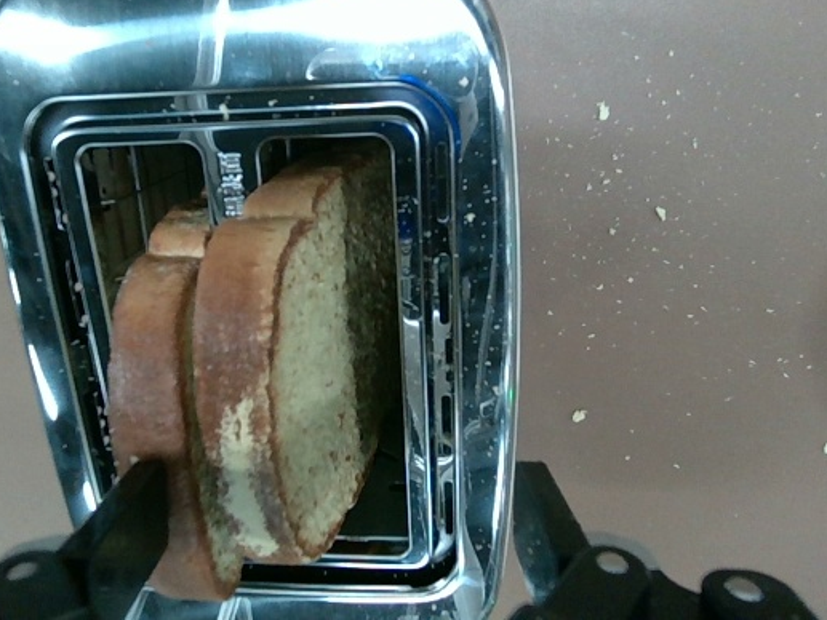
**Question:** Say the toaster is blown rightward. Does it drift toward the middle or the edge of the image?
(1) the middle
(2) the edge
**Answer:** (1)

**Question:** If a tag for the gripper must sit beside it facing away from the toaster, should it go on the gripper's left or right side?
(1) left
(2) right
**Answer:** (2)

